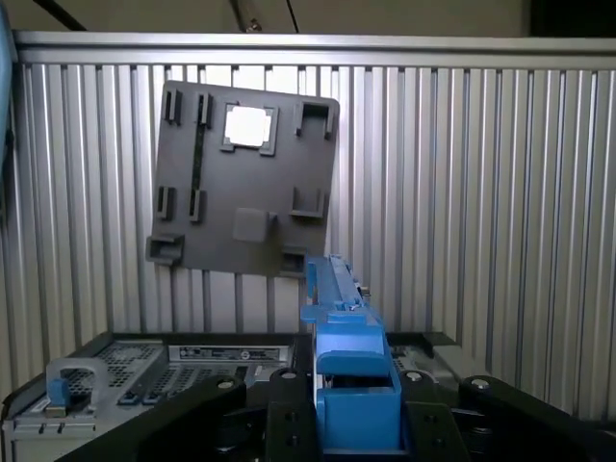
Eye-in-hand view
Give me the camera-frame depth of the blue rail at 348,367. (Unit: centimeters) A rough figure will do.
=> 10
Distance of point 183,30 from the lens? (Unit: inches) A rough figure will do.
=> 49
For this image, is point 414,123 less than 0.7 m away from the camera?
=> Yes
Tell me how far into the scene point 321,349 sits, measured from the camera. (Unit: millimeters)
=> 102
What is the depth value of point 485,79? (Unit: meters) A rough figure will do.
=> 0.46
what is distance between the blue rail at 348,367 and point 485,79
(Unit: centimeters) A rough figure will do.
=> 47
